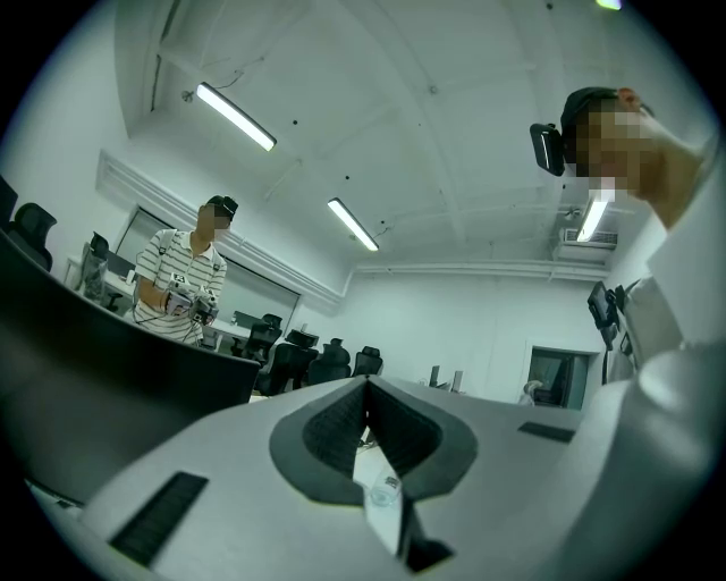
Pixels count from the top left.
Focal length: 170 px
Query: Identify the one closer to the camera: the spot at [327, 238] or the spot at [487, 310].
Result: The nearer one is the spot at [487, 310].
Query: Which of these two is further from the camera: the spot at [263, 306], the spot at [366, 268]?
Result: the spot at [366, 268]
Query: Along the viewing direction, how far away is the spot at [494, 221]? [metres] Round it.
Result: That's 2.3 m.
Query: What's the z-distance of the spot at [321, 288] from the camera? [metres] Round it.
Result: 3.6 m from the camera.
